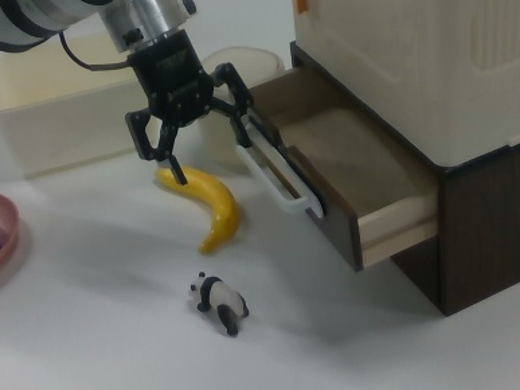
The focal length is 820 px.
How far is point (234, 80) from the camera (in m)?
0.97
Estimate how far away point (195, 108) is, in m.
0.95
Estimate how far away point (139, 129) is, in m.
0.93
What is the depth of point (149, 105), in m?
0.95
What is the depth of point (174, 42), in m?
0.92
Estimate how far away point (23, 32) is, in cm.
86.3
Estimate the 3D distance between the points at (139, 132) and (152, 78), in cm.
6.3
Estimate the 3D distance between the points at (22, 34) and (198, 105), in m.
0.21
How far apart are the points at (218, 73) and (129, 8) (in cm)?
13.9
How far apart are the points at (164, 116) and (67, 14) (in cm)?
17.2
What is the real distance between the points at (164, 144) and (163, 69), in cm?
8.8
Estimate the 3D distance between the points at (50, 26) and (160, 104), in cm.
15.7
